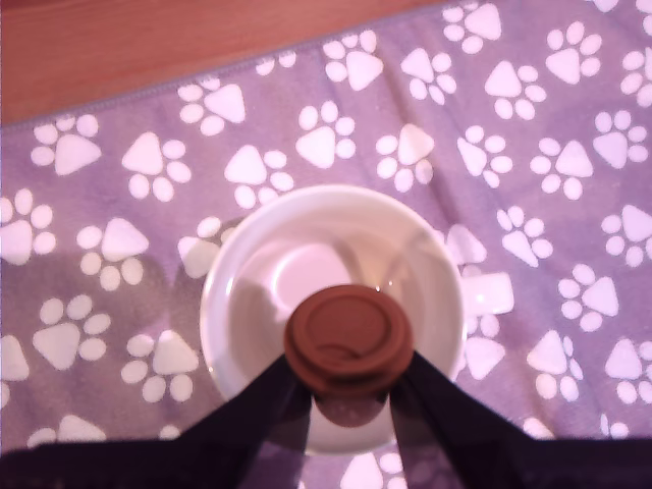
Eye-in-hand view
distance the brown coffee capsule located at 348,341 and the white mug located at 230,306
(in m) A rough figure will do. Just about 0.06 m.
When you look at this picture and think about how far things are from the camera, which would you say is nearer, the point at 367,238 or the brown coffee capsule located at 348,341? The brown coffee capsule located at 348,341 is in front.
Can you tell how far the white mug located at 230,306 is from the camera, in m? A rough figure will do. Approximately 0.15 m.
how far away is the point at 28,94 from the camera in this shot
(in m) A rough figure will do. 0.22 m or so.
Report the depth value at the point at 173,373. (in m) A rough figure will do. Estimated at 0.21 m.
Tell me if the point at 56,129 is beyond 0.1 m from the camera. yep
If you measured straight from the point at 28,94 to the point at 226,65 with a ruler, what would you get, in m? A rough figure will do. roughly 0.09 m
